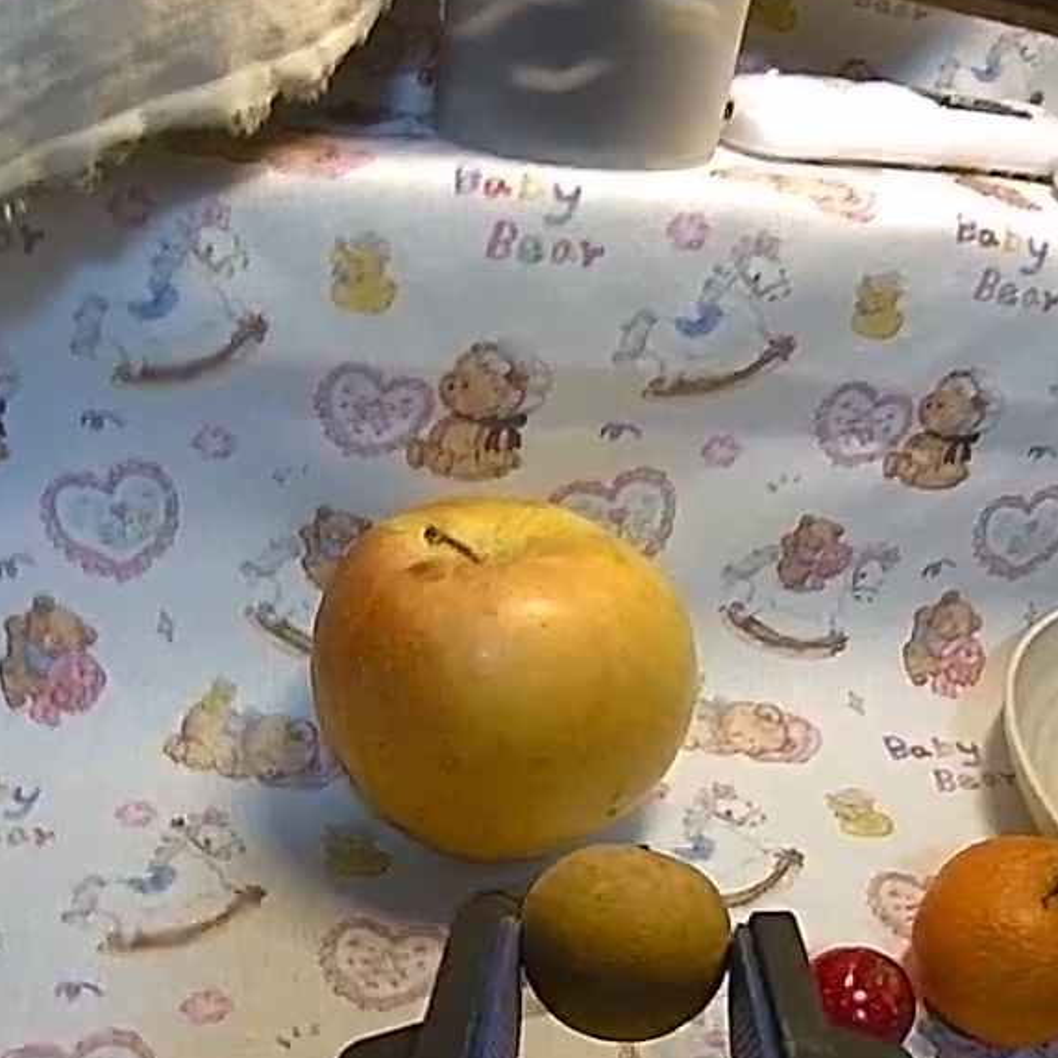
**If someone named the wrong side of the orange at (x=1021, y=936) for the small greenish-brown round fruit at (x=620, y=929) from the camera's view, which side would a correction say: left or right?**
left

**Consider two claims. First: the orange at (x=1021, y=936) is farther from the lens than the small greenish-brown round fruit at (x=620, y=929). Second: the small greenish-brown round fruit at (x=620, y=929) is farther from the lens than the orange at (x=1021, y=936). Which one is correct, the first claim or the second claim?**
the first claim

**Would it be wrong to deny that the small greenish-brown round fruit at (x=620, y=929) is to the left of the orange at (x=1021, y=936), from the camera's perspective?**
yes

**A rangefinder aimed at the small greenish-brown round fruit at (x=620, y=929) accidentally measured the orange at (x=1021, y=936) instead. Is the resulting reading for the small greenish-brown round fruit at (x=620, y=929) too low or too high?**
too high

